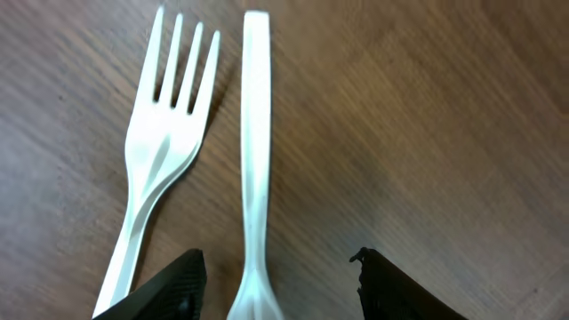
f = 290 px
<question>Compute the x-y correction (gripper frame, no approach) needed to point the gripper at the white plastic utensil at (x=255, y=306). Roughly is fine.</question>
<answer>12mm left / 42mm down</answer>
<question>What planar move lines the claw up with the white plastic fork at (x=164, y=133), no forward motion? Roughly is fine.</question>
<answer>45mm left / 33mm up</answer>
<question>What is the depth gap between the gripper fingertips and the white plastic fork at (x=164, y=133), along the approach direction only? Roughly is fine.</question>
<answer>32mm</answer>
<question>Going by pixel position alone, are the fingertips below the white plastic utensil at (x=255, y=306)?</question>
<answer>no</answer>
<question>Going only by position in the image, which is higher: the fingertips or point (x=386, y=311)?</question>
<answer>the fingertips</answer>
